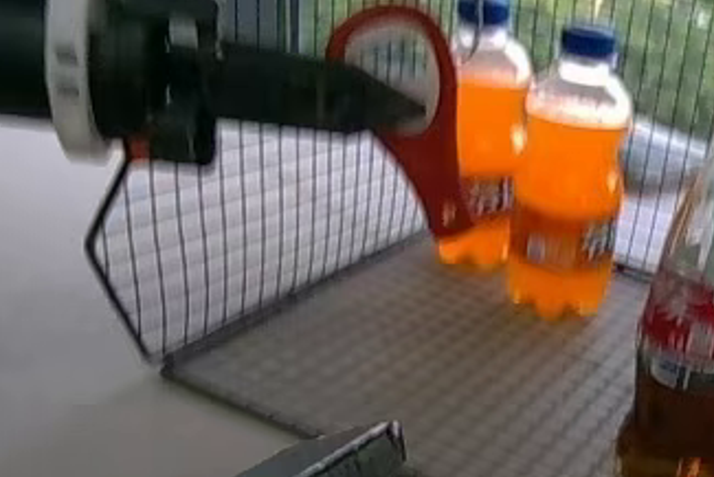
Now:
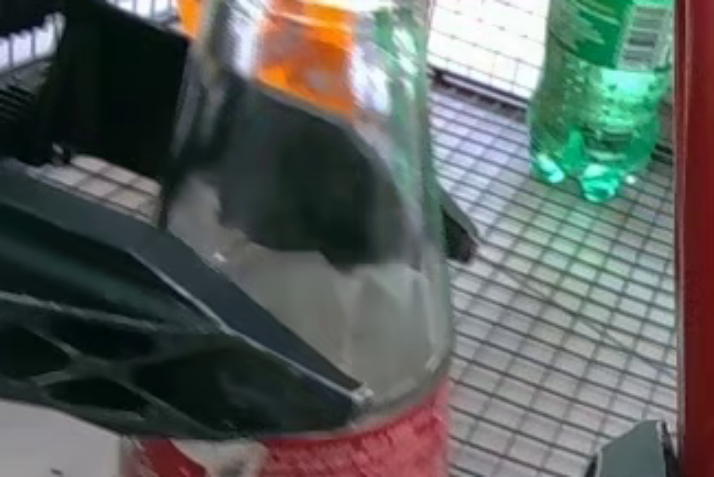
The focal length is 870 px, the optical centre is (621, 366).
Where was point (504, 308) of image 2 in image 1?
hidden
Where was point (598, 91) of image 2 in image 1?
out of view
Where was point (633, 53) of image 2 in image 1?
out of view
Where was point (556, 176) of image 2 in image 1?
out of view
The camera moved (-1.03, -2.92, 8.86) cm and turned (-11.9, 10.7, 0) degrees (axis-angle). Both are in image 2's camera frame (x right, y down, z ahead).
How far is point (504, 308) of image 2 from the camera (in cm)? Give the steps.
In image 1: hidden, so can't triangulate
Estimated depth ≈ 34.2 cm
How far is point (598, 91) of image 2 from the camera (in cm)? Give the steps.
In image 1: out of view, so can't triangulate
Estimated depth ≈ 38.1 cm
